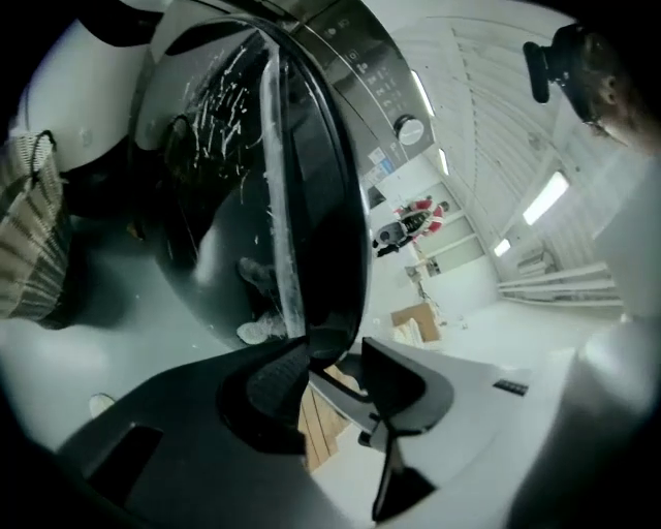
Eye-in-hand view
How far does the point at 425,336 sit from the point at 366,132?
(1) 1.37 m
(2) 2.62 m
2

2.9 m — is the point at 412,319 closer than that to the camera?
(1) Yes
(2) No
1

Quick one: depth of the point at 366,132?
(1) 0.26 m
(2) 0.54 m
1

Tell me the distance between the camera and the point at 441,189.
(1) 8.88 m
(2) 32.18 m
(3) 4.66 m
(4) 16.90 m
3

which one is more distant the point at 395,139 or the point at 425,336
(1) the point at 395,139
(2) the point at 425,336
2

